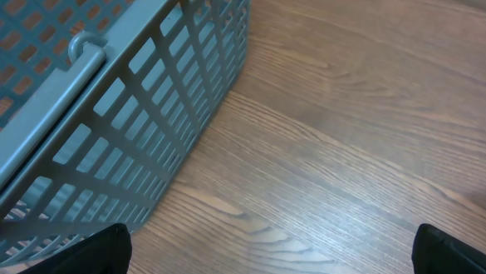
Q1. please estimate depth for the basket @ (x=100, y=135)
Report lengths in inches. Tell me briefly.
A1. The basket @ (x=100, y=135) sits about 7.1 in away.

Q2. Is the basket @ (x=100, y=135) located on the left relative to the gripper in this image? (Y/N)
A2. Y

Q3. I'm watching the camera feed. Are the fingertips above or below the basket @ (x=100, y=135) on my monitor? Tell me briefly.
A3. In the photo, the fingertips are below the basket @ (x=100, y=135).

